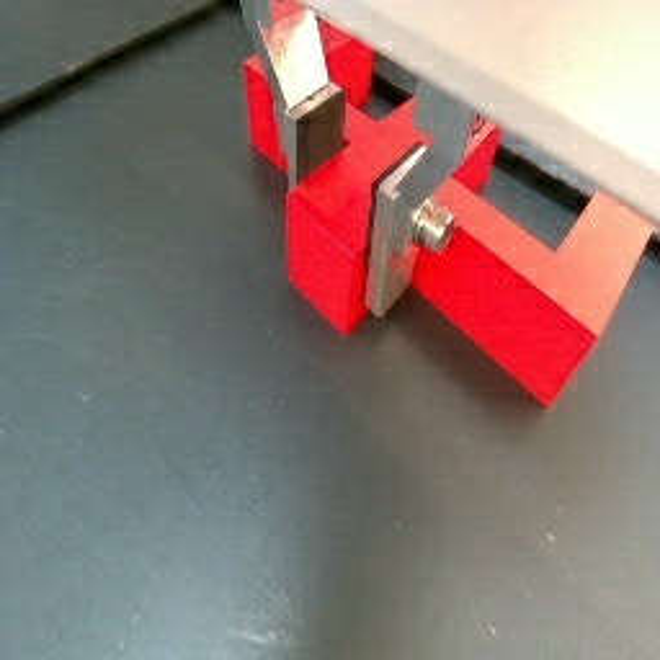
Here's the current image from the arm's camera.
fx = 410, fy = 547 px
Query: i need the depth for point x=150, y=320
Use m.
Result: About 0.144 m
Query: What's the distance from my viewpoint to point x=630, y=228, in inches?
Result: About 5.8 in
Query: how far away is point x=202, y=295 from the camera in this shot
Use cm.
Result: About 15.1 cm
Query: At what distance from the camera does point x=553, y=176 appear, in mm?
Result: About 184 mm
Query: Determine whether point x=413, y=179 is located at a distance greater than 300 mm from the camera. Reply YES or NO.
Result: NO
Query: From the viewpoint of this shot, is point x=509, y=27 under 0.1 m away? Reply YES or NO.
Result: YES
